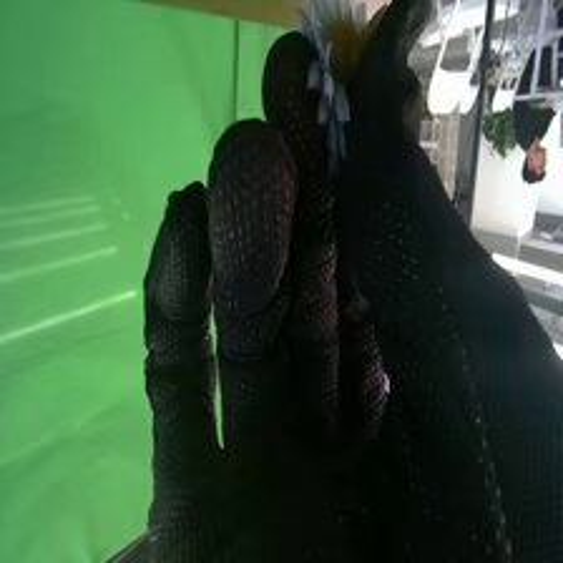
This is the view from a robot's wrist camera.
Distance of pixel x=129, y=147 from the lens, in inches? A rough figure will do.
37 inches.
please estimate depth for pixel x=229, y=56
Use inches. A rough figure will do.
42 inches.
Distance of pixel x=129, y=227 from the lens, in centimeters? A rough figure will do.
97 centimeters.
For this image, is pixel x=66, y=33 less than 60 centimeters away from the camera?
No.
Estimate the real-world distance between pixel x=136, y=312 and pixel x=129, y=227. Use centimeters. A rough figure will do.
18 centimeters.
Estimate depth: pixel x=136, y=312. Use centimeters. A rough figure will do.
103 centimeters.
